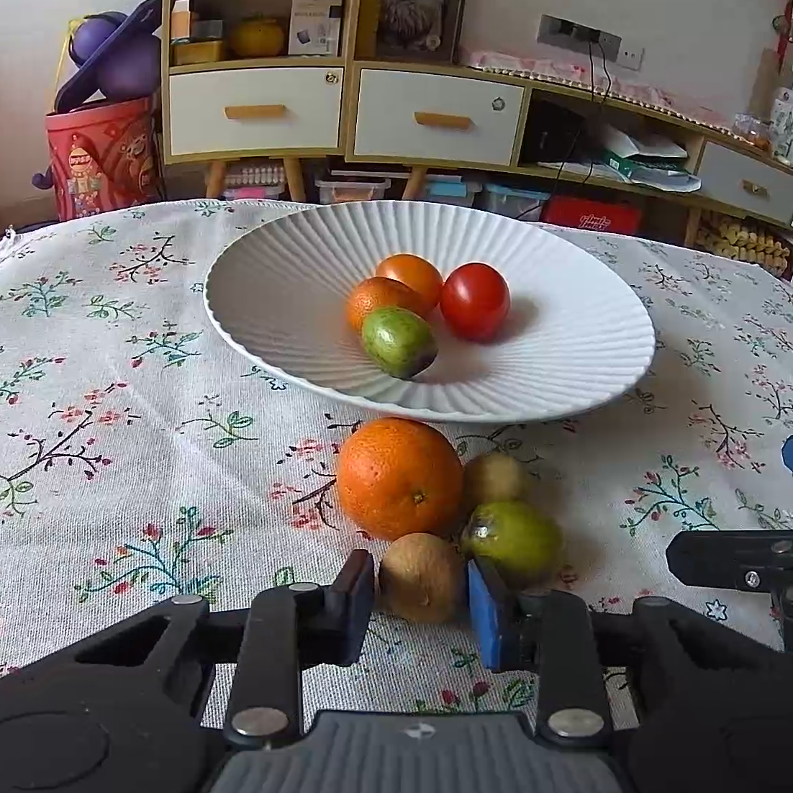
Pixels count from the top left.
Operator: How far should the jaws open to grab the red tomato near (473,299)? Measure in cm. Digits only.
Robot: 3.3
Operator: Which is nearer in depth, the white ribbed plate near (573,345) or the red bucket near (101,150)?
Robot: white ribbed plate
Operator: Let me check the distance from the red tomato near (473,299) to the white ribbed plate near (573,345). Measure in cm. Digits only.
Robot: 5.2
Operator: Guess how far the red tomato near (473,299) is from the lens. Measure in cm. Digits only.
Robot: 25.1
